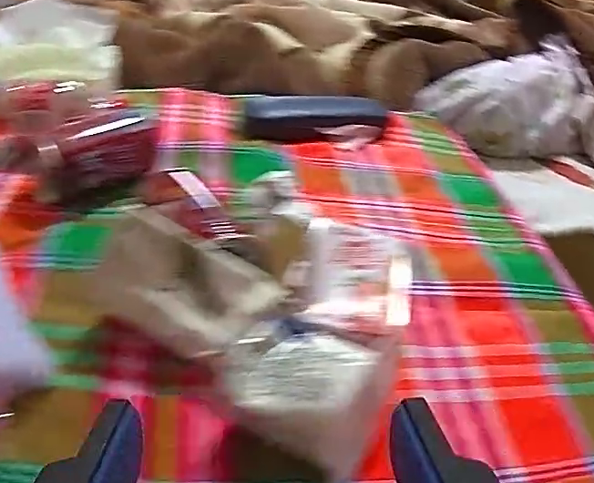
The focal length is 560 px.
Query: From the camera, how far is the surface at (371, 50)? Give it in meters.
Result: roughly 0.78 meters
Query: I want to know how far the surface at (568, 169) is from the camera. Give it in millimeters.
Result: roughly 870 millimeters
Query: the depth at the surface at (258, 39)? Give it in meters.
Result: roughly 0.68 meters
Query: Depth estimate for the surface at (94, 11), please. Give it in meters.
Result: roughly 0.47 meters
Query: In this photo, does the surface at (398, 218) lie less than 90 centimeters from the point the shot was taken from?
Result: yes
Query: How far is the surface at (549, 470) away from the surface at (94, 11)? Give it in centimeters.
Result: roughly 51 centimeters
